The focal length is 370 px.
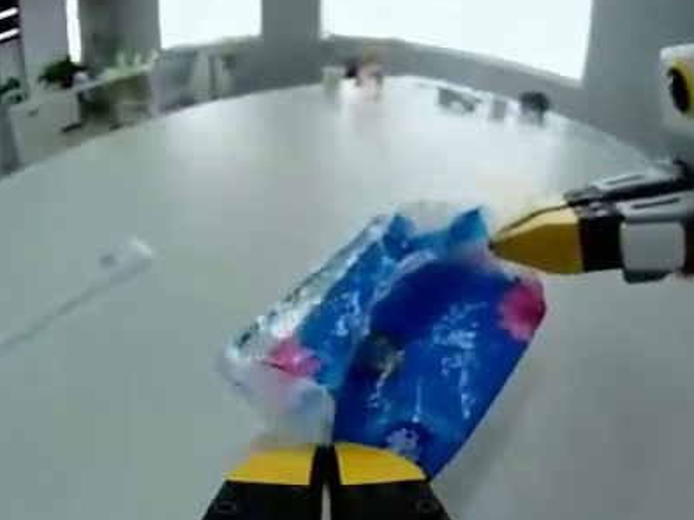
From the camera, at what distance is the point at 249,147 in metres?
0.584

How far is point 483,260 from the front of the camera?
0.181 meters

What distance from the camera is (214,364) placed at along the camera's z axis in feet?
0.749

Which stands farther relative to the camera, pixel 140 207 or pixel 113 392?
pixel 140 207

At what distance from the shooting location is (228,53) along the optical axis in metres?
2.369

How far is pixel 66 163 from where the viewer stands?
56.1cm

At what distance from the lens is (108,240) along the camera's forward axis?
1.117 feet

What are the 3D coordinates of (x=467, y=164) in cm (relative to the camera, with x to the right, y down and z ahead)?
(19.9, -15.7, 58.1)

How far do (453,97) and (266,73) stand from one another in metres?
2.164

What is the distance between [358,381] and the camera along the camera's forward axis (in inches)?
5.19

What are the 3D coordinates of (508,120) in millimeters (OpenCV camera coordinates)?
(475, -408, 972)

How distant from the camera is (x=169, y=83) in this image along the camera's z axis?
2326 millimetres

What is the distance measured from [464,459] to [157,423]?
0.587 feet

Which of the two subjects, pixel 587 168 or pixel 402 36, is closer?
pixel 587 168

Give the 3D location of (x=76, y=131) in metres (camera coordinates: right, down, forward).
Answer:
(-3.298, -1.683, 3.565)

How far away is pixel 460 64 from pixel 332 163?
1.844 m

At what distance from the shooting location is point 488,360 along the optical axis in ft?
0.484

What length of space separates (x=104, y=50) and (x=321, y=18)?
157.40 inches

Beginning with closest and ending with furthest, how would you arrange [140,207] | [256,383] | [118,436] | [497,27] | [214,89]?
[256,383] → [118,436] → [140,207] → [497,27] → [214,89]

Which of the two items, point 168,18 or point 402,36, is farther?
point 168,18

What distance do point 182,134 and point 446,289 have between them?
2.176 ft

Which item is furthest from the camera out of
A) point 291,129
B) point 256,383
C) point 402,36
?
point 402,36

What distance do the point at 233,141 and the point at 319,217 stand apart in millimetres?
320
